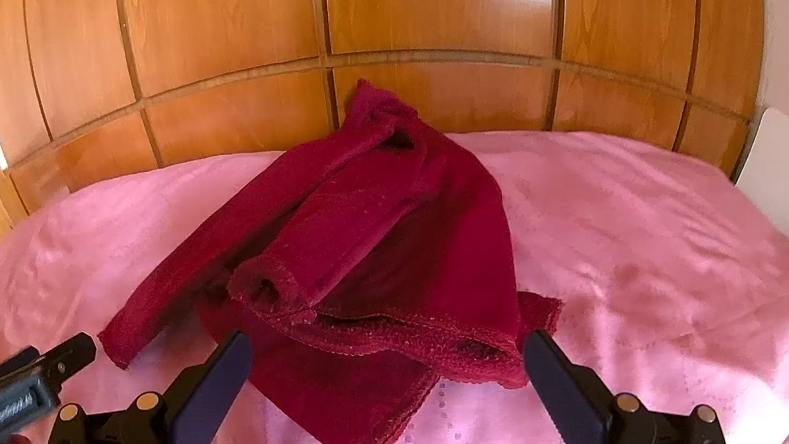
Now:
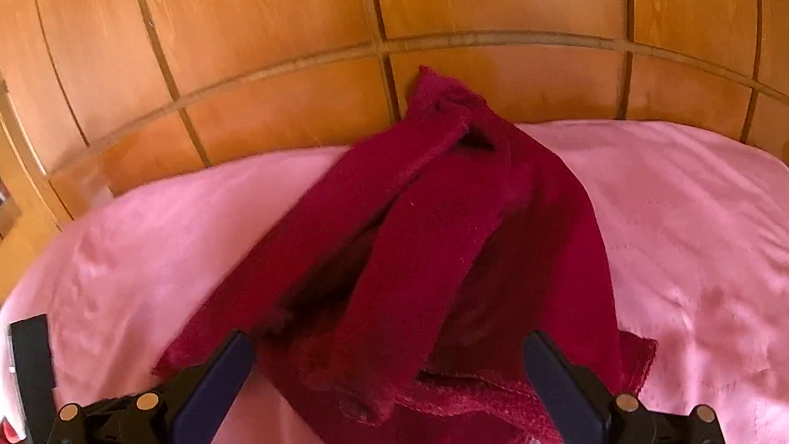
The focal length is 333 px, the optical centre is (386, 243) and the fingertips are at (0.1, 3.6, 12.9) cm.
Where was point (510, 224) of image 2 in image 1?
[421, 209]
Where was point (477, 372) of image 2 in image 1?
[380, 310]
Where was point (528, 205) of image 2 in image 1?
[438, 193]
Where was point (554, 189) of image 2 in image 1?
[462, 179]
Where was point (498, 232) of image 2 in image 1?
[410, 215]
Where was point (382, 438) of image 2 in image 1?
[299, 380]
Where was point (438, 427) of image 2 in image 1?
[350, 366]
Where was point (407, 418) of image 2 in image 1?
[322, 362]
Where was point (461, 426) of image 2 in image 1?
[371, 365]
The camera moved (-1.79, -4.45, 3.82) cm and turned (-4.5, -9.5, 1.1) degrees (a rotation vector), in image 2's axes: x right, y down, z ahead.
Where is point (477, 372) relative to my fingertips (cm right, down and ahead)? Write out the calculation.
Match in image 1: (380, 310)
Lens distortion: too large to triangulate
Estimated depth ≈ 17.1 cm
Right of the camera ≈ 5.1 cm
Down from the camera ≈ 7.2 cm
From the fingertips = (right, down, depth) − fingertips = (5.1, 7.2, 17.1) − (0.1, 3.6, 12.9) = (5.0, 3.6, 4.2) cm
Between the fingers? no
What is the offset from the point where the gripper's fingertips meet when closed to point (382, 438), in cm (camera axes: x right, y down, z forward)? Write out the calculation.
Match in image 1: (299, 380)
Lens distortion: too large to triangulate
Estimated depth ≈ 17.3 cm
Right of the camera ≈ -0.2 cm
Down from the camera ≈ 11.6 cm
From the fingertips = (right, down, depth) − fingertips = (-0.2, 11.6, 17.3) − (0.1, 3.6, 12.9) = (-0.3, 8.0, 4.4) cm
Between the fingers? no
